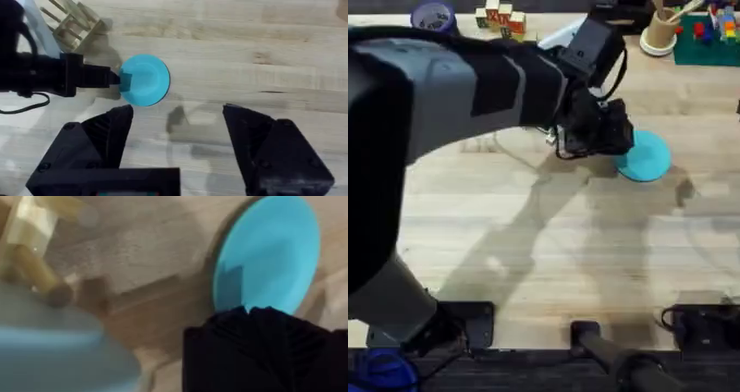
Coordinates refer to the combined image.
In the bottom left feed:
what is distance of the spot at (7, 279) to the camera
It's about 130 mm away.
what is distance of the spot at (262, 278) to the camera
It's about 241 mm away.
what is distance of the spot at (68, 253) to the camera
It's about 157 mm away.
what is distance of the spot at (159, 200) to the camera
It's about 175 mm away.
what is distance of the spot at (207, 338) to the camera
It's about 158 mm away.
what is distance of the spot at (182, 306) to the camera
It's about 211 mm away.
